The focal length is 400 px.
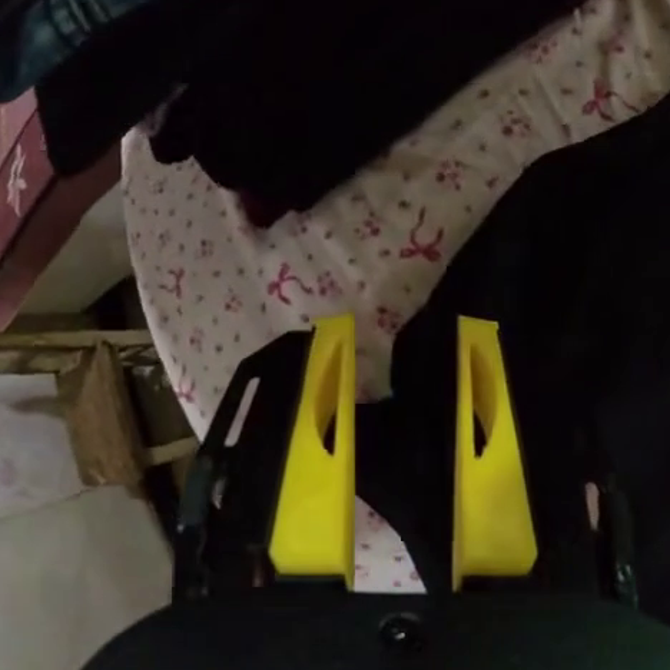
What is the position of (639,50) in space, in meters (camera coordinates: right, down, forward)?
(0.187, -0.186, 0.168)

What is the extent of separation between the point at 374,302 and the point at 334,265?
4.0cm

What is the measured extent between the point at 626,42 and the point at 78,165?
12.65 inches

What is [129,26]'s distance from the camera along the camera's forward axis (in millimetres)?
120

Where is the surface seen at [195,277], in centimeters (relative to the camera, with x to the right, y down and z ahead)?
(-12.3, -4.9, 34.3)

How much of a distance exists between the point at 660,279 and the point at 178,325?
1.206 feet

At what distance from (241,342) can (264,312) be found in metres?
0.03

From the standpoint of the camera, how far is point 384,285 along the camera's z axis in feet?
0.86

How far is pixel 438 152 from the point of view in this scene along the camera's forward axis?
0.24 meters

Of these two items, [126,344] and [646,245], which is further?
[126,344]

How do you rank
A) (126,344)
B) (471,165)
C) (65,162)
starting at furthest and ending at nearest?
(126,344) → (471,165) → (65,162)

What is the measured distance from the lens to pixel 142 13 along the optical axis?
118 millimetres

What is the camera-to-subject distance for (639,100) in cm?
17.4

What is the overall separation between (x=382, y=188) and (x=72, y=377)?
1.32 metres

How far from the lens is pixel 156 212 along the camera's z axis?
1.207ft

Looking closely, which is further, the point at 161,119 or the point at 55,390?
the point at 55,390

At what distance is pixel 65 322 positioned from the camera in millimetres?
1471

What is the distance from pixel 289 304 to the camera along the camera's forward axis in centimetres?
29.5

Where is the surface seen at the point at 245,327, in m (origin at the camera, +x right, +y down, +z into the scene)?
(-0.071, -0.006, 0.318)

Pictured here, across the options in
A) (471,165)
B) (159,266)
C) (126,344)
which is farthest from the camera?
(126,344)

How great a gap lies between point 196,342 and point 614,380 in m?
0.32

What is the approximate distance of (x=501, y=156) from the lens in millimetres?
220

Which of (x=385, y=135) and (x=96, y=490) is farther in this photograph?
(x=96, y=490)
